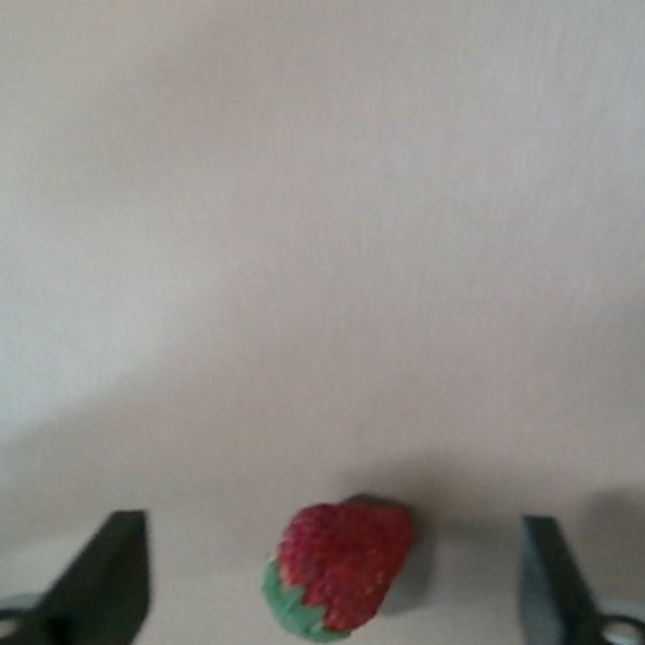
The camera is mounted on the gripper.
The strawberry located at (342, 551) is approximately 3 cm in width.
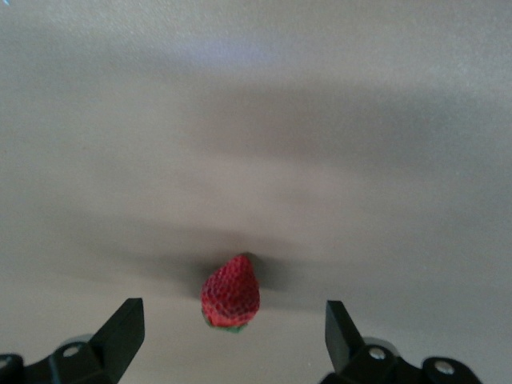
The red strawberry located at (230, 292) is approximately 3 cm in width.
